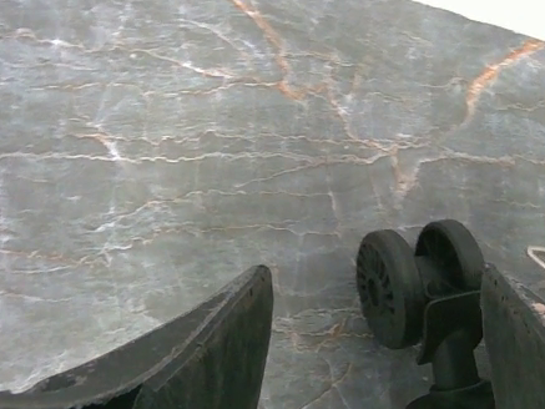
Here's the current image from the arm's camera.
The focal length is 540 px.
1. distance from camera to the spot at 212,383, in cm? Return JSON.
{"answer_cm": 9.8}
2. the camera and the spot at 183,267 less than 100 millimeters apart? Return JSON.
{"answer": false}
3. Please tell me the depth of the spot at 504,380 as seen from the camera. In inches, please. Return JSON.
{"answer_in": 4.4}
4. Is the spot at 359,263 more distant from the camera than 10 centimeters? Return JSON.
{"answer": true}
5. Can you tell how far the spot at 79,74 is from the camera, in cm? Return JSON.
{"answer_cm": 26.1}
